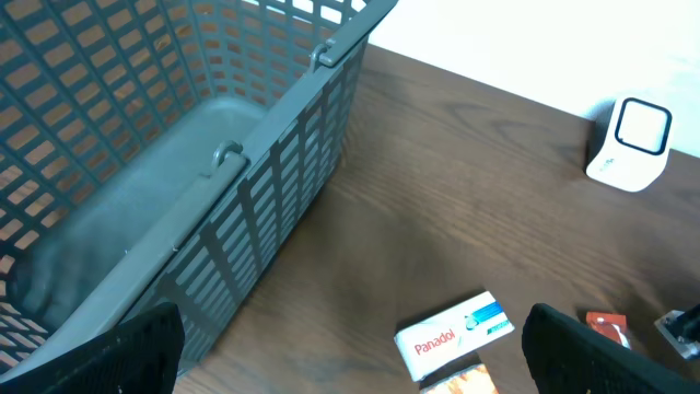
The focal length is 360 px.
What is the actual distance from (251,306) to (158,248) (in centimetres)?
29.0

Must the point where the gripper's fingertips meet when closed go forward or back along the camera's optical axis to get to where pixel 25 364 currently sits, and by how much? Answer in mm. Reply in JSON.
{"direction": "forward", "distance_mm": 24}

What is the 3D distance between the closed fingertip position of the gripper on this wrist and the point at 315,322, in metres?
0.336

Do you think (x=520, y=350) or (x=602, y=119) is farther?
(x=602, y=119)

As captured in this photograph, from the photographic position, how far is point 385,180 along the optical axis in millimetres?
527

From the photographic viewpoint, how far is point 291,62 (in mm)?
431

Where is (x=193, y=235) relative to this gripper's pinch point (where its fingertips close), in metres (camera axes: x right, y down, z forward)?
(-0.069, -0.017, 0.060)

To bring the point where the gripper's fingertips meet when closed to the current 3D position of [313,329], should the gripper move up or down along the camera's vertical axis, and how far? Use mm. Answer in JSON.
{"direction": "down", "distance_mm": 118}

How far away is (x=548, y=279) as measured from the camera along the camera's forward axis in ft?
1.516

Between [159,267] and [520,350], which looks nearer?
[159,267]

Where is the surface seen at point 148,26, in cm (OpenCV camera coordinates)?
(-23.0, -19.2, 39.6)

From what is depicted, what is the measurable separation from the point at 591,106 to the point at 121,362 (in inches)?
29.39

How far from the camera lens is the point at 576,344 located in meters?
0.074

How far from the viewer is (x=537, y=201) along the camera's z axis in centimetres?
52.9

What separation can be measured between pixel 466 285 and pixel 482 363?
0.092 meters

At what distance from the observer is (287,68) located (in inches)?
17.32

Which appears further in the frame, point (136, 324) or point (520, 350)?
point (520, 350)

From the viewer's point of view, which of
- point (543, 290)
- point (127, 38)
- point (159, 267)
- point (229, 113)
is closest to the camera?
point (159, 267)

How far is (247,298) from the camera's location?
41.7cm

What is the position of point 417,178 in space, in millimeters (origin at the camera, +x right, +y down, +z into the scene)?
(97, -27, 534)

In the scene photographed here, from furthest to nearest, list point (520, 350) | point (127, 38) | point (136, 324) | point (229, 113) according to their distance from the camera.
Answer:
point (229, 113), point (520, 350), point (127, 38), point (136, 324)

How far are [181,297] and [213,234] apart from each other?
0.139ft

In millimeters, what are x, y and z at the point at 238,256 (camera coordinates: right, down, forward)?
(-90, 47, 282)

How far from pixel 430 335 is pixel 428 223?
156 mm

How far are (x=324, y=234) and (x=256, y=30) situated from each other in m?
0.264

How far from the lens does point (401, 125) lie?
59.1 centimetres

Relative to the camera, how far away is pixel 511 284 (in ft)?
1.493
